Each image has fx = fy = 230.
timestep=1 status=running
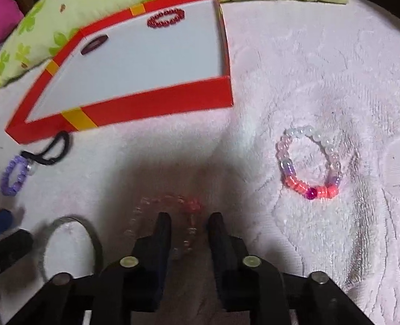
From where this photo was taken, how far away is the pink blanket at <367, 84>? 16.7 cm or so.
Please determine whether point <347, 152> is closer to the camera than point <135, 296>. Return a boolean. False
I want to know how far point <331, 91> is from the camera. Point <331, 91> sits about 17.0 cm away.
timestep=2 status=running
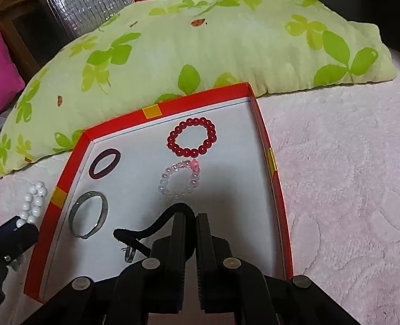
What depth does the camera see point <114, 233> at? Somewhere near 14.1 cm.
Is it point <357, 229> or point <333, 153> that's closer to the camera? Point <357, 229> is nearer the lens.
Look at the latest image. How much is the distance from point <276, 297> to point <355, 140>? 21.5 cm
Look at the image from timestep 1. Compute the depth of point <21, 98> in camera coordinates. That's 30.9 cm.
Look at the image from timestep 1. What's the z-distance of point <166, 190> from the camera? It's about 14.6 cm away.
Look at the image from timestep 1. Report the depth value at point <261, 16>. Somewhere near 26.7 cm.
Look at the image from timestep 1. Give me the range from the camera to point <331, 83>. 17.6 cm.
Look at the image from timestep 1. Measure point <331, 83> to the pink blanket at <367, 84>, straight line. Close to 4.4 cm.
